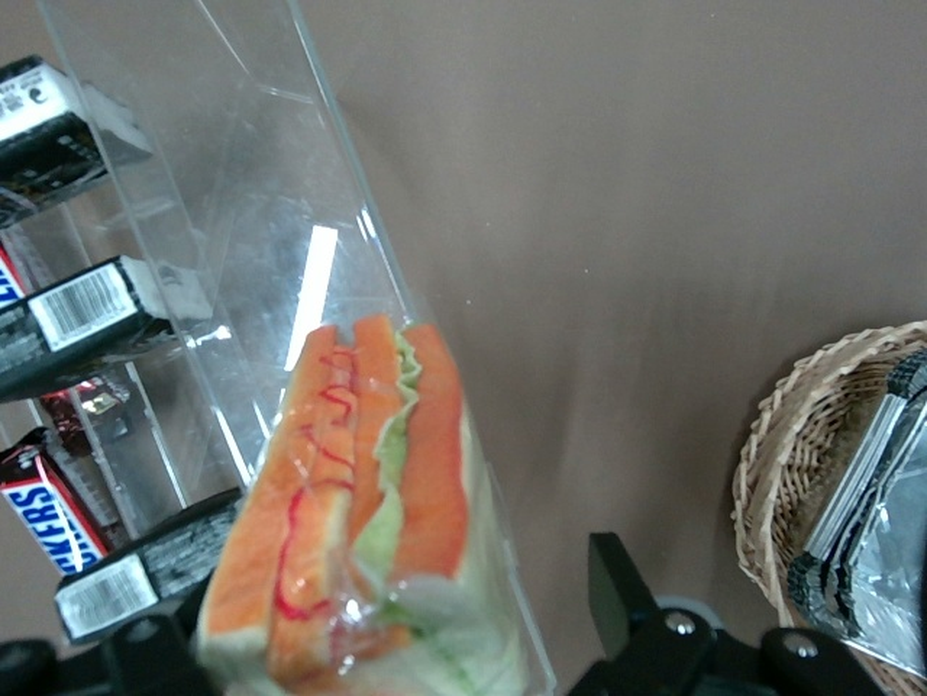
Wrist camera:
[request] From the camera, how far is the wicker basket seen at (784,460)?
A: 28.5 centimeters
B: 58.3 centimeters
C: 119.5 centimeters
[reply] A
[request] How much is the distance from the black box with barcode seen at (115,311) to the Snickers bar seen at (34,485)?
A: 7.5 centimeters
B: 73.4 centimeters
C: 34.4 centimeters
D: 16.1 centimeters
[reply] D
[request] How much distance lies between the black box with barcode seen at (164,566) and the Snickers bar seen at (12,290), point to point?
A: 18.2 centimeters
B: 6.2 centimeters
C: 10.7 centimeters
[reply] A
